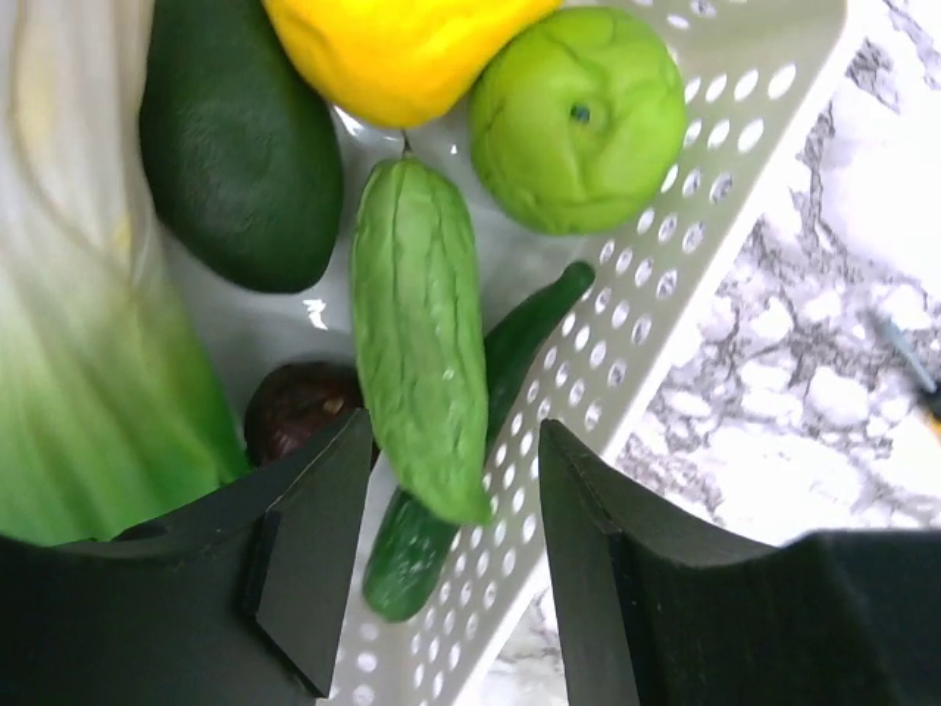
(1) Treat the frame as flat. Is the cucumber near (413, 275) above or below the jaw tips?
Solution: The cucumber near (413, 275) appears above the jaw tips in the frame.
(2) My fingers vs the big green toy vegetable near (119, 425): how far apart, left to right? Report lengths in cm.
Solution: Maybe 8.4 centimeters to the left.
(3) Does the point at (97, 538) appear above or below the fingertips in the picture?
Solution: The point at (97, 538) appears below the fingertips in the picture.
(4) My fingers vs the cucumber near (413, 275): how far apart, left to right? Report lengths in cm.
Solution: Maybe 1.2 centimeters to the left.
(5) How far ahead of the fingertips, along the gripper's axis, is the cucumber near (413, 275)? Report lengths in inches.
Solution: 2.1 inches in the pointing direction.
